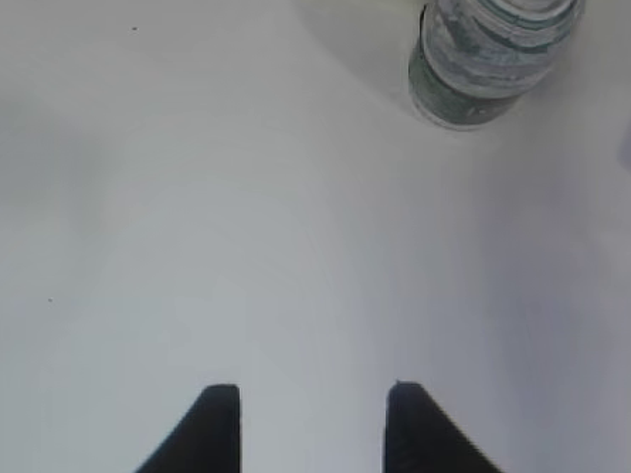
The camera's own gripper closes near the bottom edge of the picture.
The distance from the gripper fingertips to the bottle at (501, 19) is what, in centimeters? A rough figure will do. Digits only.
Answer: 19
